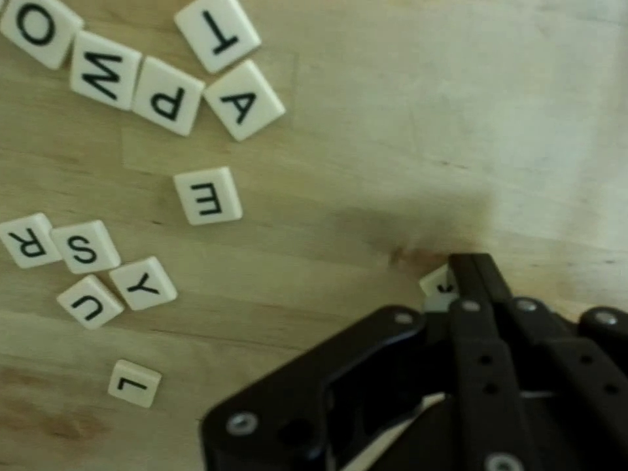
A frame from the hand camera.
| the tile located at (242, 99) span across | 1.9 centimetres |
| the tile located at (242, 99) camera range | 14.7 centimetres |
